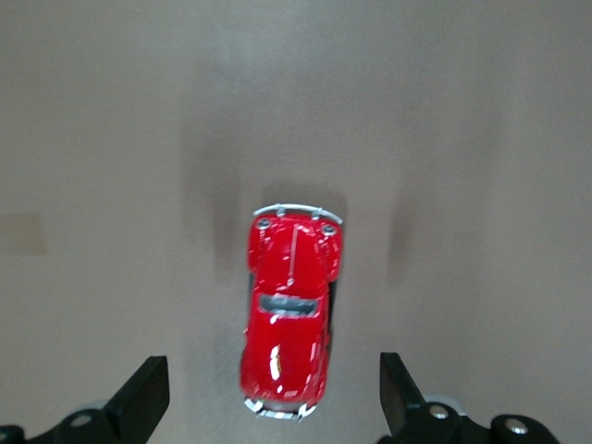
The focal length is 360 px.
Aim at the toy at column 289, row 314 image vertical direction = up
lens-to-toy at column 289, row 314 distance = 160 mm
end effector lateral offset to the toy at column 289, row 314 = right: 6 mm
